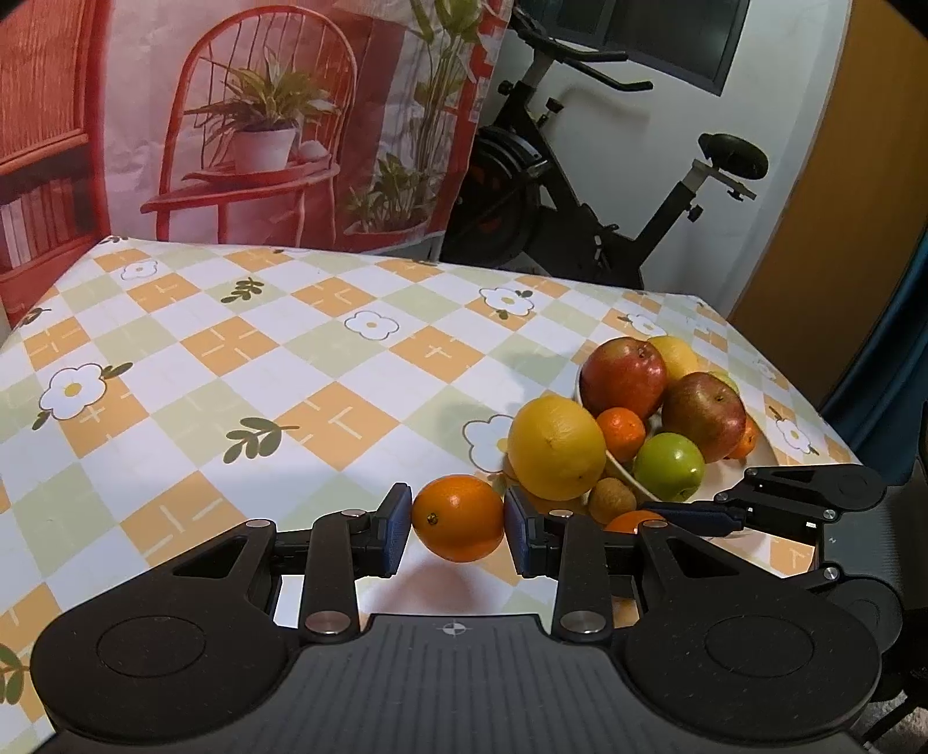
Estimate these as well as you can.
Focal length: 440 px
> Would the lemon at pixel column 555, row 446 go between two walls 11 cm apart? Answer yes or no.
yes
> The green apple at pixel column 668, row 467 to the lemon at pixel column 555, row 446, how far? Use centimetres. No need to be exact. Digits only.
8
> Tell me the distance from the viewpoint to the green apple at pixel column 668, row 467. Use centimetres. No need to be exact. Digits only.
23
> Range to the bowl at pixel column 723, row 475? Use centimetres. No need to be exact. Digits only.
29
